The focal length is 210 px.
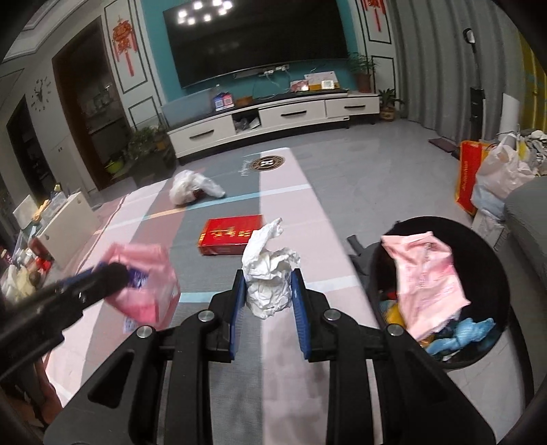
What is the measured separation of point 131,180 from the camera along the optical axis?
203.7 cm

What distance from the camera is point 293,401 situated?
0.135m

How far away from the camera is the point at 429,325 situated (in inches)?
5.58

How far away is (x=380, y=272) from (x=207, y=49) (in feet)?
6.962

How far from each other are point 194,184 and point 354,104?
1879 millimetres

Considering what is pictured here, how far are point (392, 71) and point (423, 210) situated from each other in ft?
6.408

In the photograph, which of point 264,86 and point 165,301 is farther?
point 264,86

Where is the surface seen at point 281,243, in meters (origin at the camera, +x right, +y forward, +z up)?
(0.015, 0.287, -0.028)

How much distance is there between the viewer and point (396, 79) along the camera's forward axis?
5.522 ft

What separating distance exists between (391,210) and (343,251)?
783 mm

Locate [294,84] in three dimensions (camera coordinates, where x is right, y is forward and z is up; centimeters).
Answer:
(23.0, 172.1, 134.7)

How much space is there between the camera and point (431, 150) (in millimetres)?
1272

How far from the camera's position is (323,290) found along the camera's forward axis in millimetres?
220

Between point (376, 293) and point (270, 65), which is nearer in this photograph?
point (376, 293)

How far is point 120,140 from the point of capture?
8.685 feet

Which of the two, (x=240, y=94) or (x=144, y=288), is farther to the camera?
(x=240, y=94)

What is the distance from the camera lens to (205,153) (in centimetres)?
181.9

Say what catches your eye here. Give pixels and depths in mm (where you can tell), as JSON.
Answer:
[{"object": "white box", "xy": [68, 226]}, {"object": "black trash bin", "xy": [454, 225]}, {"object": "white TV cabinet", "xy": [274, 116], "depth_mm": 1667}, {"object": "red flat box", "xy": [231, 234], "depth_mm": 284}, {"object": "pink bag", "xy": [427, 274], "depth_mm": 178}, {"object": "crumpled white paper wad", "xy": [270, 284], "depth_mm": 109}]
